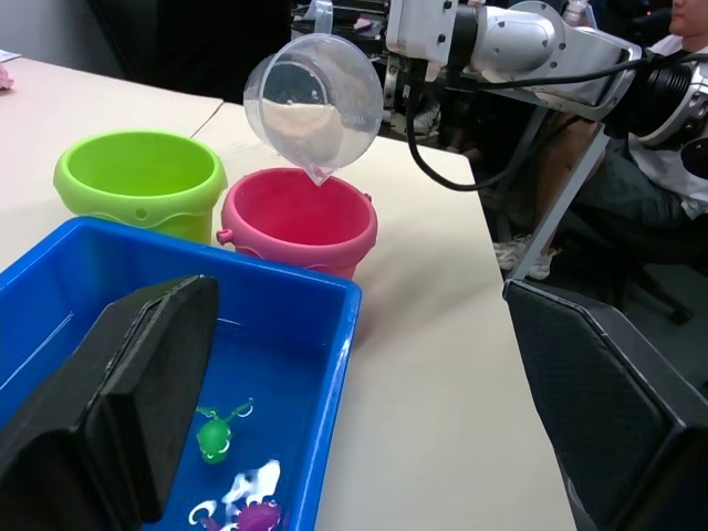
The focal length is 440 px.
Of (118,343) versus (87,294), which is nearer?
(118,343)

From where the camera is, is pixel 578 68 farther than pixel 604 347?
Yes

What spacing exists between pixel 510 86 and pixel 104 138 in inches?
11.50

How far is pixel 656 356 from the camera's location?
0.061m

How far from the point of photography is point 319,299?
26.0 cm

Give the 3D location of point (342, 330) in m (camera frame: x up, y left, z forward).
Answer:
(-0.031, 0.003, 0.227)

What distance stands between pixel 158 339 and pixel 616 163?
53.86 inches

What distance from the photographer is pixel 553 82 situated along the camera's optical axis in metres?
0.288

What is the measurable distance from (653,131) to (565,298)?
31.0 cm

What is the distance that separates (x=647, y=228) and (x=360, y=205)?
1220 mm

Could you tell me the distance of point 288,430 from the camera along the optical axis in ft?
0.789

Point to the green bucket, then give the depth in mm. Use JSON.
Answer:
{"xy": [138, 179], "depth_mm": 342}

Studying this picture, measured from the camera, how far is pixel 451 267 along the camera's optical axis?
423 millimetres

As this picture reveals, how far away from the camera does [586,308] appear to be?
2.80 inches

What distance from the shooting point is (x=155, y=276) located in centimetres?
27.3

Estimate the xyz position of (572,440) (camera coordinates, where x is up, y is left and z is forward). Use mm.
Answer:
(-29, -37, 72)

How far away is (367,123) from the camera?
0.961ft

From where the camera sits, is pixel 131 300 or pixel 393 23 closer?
pixel 131 300
